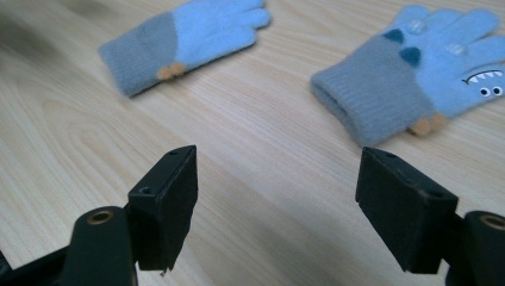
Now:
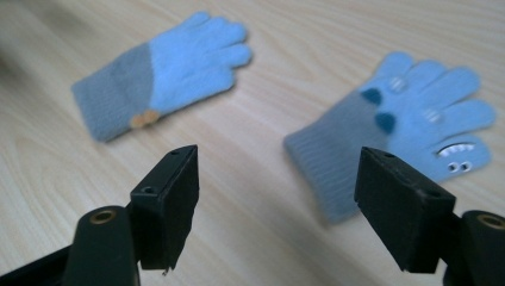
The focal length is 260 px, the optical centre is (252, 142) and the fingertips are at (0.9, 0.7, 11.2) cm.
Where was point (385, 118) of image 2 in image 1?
[411, 50]
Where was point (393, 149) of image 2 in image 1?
[421, 80]
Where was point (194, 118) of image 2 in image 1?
[219, 72]
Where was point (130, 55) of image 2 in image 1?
[154, 20]
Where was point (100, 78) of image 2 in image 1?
[126, 39]
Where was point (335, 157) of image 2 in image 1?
[365, 86]
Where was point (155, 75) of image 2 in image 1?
[179, 36]
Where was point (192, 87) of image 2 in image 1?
[216, 44]
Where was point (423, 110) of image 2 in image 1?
[446, 45]
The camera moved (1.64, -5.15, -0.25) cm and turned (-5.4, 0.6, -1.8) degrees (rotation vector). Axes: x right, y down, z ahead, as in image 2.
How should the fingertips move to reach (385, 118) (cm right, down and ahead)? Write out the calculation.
Match in image 1: (411, 50)
Lens distortion: small
With the camera's turn undone = (411, 50) rotated by (5.4, -0.6, 1.8) degrees = (417, 27)
Parallax in y = 27 - 118 = -91 px
Pixels from centre = 27 - 142 = -115 px
Depth = (focal length * move down - pixels from centre * move ahead) / parallax = (260 * (-5.15) - (-115) * (-0.25)) / (-91) = (-1339 - 28.75) / (-91) = -1367.75 / (-91) = 15.0 cm
Right of the camera = (x - centre x) * depth / focal length = (385 - 252) * 15.0 / 260 = 7.7 cm
Down from the camera = (y - centre y) * depth / focal length = (118 - 142) * 15.0 / 260 = -1.4 cm
Offset = (right, down, depth) - fingertips = (7.7, -1.4, 15.0) - (0.9, 0.7, 11.2) = (6.8, -2.1, 3.8) cm
Would closing now pinch that exact spot? no
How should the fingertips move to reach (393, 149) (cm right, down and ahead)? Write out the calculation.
Match in image 1: (421, 80)
Lens distortion: small
With the camera's turn undone = (421, 80) rotated by (5.4, -0.6, 1.8) degrees = (424, 59)
Parallax in y = 59 - 149 = -90 px
Pixels from centre = 59 - 142 = -83 px
Depth = (focal length * move down - pixels from centre * move ahead) / parallax = (260 * (-5.15) - (-83) * (-0.25)) / (-90) = (-1339 - 20.75) / (-90) = -1359.75 / (-90) = 15.1 cm
Right of the camera = (x - centre x) * depth / focal length = (393 - 252) * 15.1 / 260 = 8.2 cm
Down from the camera = (y - centre y) * depth / focal length = (149 - 142) * 15.1 / 260 = 0.4 cm
Offset = (right, down, depth) - fingertips = (8.2, 0.4, 15.1) - (0.9, 0.7, 11.2) = (7.3, -0.3, 3.9) cm
Would closing now pinch that exact spot? no
